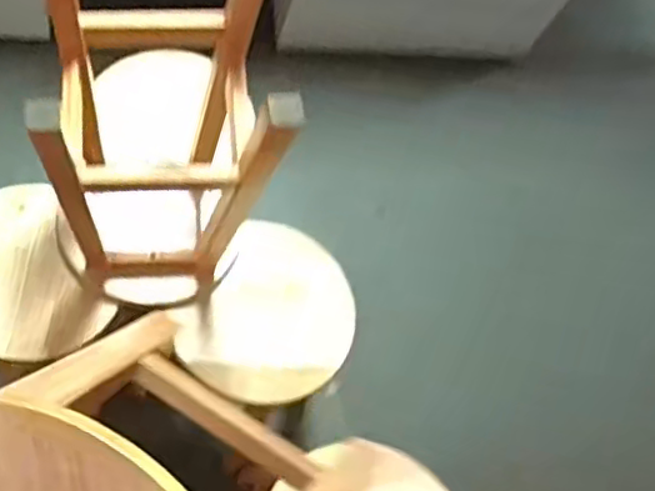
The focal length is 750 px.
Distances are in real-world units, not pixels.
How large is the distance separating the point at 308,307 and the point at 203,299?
157 mm

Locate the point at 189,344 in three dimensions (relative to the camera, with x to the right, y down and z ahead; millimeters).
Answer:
(-199, 142, 1057)

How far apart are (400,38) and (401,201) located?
0.41 metres

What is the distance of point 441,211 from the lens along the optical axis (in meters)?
1.88

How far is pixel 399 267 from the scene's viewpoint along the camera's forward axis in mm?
1874

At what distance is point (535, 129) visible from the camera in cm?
186.2

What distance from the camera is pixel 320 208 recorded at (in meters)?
1.89

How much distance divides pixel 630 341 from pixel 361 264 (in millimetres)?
574

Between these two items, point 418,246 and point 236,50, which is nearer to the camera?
point 236,50

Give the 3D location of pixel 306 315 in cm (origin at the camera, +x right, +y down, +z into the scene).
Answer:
(-3.5, 10.4, 111.7)

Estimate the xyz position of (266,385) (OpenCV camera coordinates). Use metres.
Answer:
(-0.087, 0.197, 1.053)

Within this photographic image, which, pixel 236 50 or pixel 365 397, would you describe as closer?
pixel 236 50

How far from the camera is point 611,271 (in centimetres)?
176.4

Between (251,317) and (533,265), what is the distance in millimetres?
904

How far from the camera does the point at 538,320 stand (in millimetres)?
1808

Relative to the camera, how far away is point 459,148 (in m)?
1.90

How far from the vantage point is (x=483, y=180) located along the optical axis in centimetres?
187.8

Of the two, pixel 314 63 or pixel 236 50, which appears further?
pixel 314 63

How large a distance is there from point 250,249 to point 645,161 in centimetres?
101.4

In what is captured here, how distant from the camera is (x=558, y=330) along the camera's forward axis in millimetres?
1791

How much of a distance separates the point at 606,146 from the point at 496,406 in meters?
0.61
